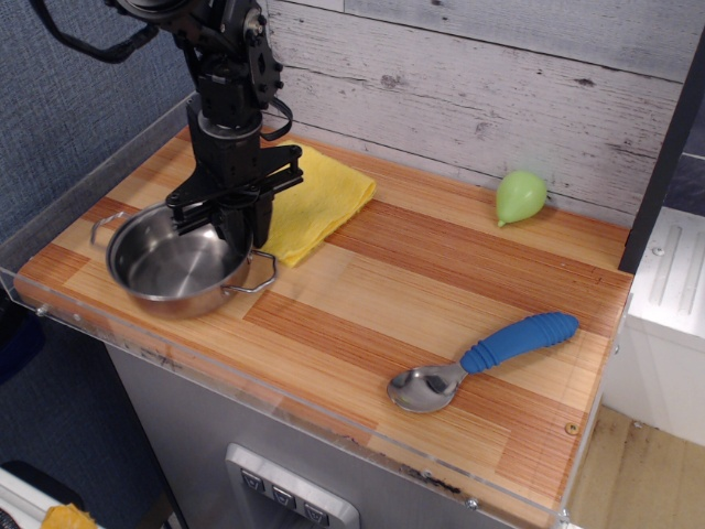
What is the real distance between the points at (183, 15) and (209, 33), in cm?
2.3
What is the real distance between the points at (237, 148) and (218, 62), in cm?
5.4
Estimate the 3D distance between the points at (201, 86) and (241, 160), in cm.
5.6
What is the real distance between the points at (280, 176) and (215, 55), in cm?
10.4
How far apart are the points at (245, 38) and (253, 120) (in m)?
0.06
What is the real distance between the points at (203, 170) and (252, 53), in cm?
10.7
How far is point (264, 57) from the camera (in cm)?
39.1
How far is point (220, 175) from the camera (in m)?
0.44
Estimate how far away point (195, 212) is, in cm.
45.0
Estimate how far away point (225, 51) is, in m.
0.37
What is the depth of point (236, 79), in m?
0.39
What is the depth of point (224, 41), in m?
0.35
